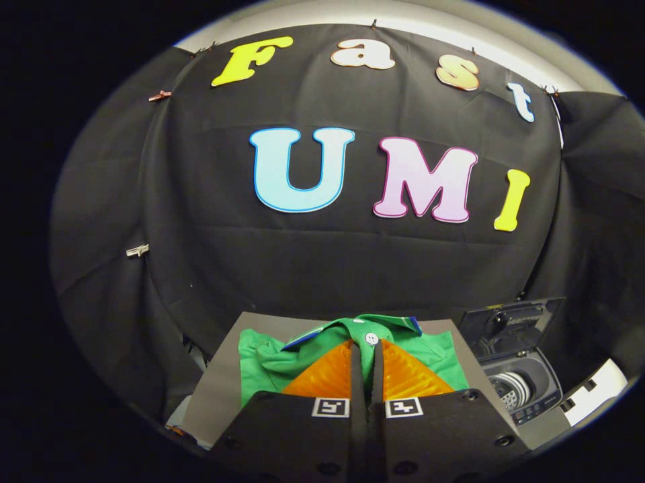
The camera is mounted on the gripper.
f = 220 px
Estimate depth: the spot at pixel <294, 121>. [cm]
59.5 centimeters
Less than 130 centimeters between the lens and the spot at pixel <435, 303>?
yes
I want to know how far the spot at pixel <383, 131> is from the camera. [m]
0.607 meters
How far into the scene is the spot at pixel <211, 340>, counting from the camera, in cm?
92.1 centimeters
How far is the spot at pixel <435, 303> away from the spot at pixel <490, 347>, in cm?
44.0 centimeters
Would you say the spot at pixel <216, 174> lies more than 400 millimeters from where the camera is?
yes
